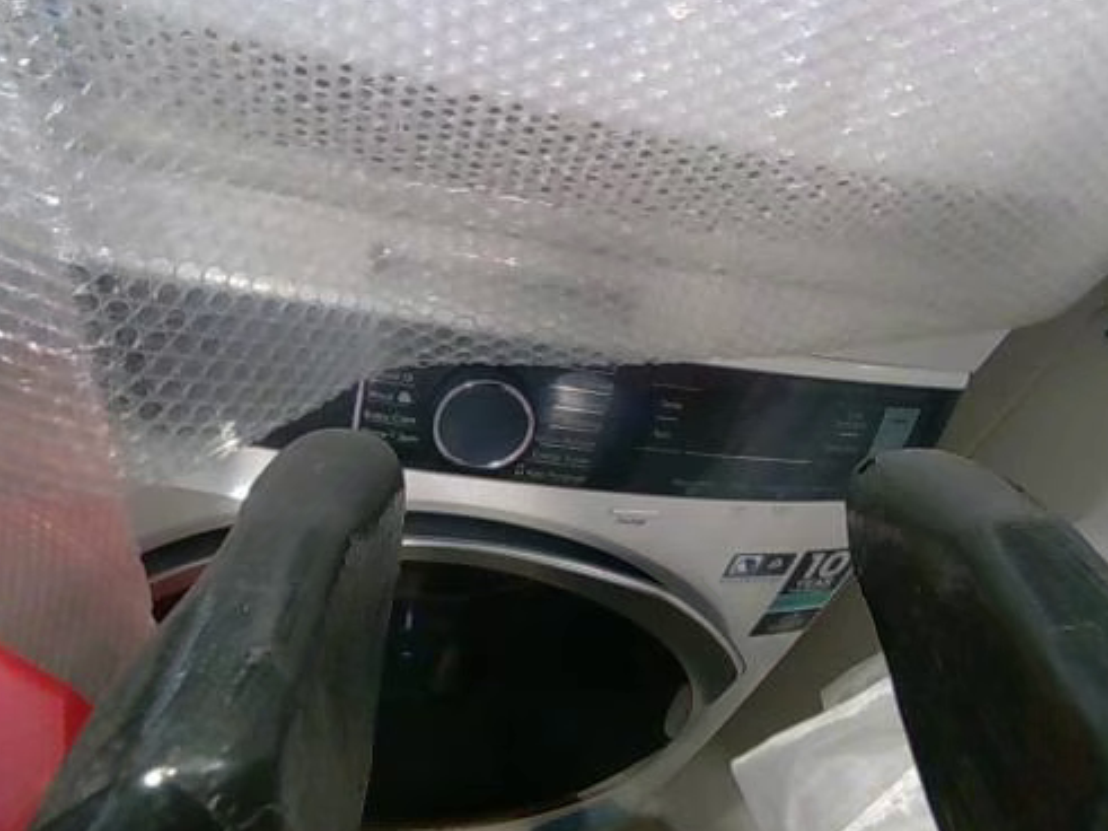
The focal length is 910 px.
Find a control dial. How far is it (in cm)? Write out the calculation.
Location: (484, 423)
Edge pixels: (434, 423), (533, 423)
Apparent size = 533 - 434 = 99 px
Physical size ≈ 5.1 cm
Distance = focal length × physical size / apparent size = 910 × 5.1 / 99 = 46.9 cm
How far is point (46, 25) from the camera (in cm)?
27.9
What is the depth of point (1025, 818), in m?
0.066
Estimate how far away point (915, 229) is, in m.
0.376
